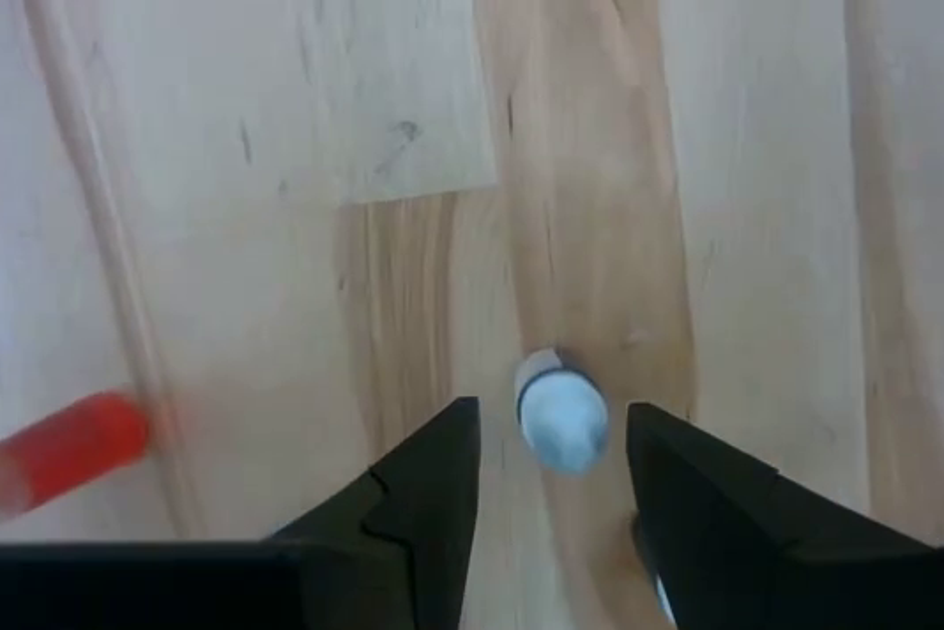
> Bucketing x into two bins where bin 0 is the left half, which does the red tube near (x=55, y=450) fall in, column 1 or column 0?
column 0
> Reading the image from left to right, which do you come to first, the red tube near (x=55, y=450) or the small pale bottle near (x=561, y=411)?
the red tube
